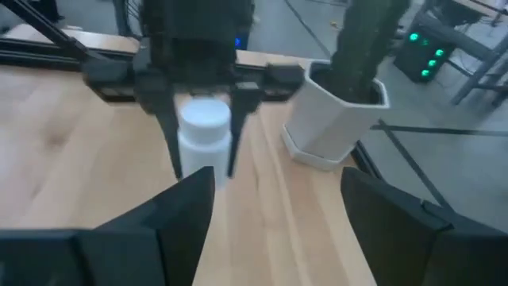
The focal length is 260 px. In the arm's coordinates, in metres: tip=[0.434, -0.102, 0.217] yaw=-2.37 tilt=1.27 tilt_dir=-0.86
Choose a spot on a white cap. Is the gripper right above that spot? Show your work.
White cap: at (205, 112)
Where the gripper would land: below the image
Gap right in the image ≈ -0.042 m
Gap up in the image ≈ 0.087 m
Image right, in the arm's axes = (cos(yaw), sin(yaw)) = (cos(-2.37), sin(-2.37)) = (-0.717, -0.697)
Image up, in the arm's axes = (-sin(yaw), cos(yaw)) = (0.697, -0.717)
Move = gap right × image right + gap up × image up = -0.042 × (-0.717, -0.697) + 0.087 × (0.697, -0.717) = (0.091, -0.033) m
Goal = tip + move = (0.434, -0.102) + (0.091, -0.033) = (0.525, -0.135) m
Length of the move = √(0.091² + (-0.033)²) = 0.097 m
Lined up (within 0.02 m)? 0.097 ≥ 0.02, so no
